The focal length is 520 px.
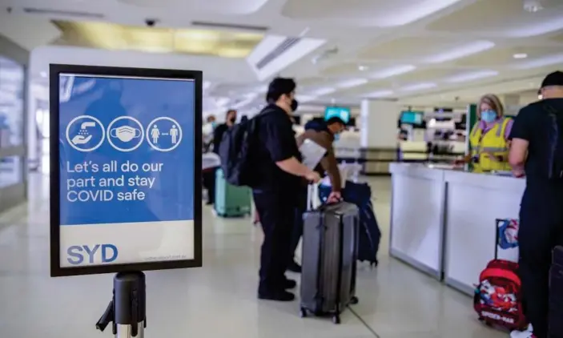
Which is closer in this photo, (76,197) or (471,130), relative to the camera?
(76,197)

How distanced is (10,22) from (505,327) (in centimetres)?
676

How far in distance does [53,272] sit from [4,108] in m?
8.31

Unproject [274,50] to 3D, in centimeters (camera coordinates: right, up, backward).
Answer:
(-14, 224, -970)

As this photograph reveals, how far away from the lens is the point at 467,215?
4098mm

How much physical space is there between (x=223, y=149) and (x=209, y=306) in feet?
3.69

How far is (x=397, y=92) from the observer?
49.4 feet

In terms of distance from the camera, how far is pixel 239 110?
26172mm

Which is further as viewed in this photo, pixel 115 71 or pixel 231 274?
pixel 231 274

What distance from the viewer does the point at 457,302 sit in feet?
12.7

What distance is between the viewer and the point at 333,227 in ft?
10.9

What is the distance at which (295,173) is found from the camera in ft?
11.5

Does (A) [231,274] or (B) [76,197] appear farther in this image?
(A) [231,274]

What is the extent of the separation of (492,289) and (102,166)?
2.76 metres

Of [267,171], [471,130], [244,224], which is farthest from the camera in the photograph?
[244,224]

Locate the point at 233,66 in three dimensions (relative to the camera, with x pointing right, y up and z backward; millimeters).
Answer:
(-1145, 2434, -12305)

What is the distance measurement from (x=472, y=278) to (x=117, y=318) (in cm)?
318

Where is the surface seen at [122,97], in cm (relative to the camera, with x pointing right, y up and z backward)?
(-46, 21, -150)

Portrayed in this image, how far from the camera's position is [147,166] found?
5.05 ft

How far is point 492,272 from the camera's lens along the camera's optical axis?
11.1 feet

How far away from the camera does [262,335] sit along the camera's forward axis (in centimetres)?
312

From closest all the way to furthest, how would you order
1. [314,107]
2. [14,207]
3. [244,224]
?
[244,224], [14,207], [314,107]

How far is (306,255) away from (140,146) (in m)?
2.05
